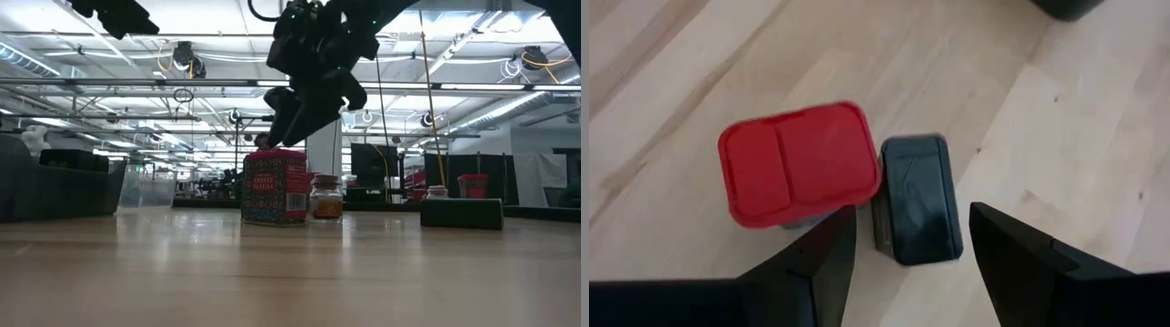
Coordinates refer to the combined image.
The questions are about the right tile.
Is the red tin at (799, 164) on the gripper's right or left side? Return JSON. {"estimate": "left"}
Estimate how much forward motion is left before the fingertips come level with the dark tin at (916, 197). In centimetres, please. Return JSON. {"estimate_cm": 2.0}
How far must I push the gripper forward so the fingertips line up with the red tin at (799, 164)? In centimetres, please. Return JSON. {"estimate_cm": 2.2}
